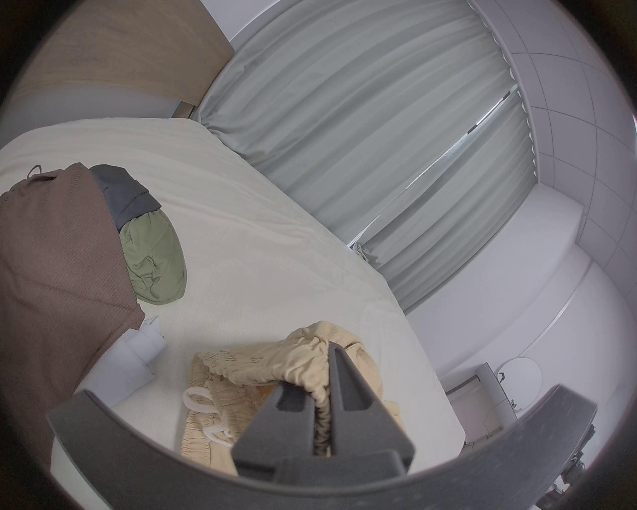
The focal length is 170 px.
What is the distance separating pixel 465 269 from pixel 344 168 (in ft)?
6.09

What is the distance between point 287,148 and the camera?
0.96 metres

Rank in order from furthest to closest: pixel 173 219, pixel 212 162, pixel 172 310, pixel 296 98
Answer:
pixel 296 98 → pixel 212 162 → pixel 173 219 → pixel 172 310

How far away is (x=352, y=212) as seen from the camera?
1.24m

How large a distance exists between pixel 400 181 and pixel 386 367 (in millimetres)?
1171

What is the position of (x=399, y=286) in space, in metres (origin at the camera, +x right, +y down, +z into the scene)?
(0.865, 0.331, 1.717)

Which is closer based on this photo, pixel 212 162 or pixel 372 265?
pixel 212 162

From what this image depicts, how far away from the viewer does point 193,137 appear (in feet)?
1.85

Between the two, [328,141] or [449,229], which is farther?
[449,229]

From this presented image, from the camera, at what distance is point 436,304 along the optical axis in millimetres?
1774

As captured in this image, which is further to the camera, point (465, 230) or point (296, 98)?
point (465, 230)

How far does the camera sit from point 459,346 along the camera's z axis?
56.38 inches

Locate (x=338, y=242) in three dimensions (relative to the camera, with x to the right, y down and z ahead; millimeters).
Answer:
(142, -90, 1207)

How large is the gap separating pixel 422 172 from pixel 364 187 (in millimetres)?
479

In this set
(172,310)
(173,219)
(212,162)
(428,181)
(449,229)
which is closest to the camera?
(172,310)

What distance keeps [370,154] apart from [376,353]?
111.2 cm

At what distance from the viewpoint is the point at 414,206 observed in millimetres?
1242

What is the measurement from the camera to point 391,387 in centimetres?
40.2

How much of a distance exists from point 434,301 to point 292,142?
2.19 metres

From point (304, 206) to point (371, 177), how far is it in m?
0.51

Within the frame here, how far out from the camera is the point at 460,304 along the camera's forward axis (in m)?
1.58

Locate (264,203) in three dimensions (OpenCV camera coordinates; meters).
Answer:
(-0.220, -0.213, 0.676)

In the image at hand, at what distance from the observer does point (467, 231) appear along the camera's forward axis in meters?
1.42
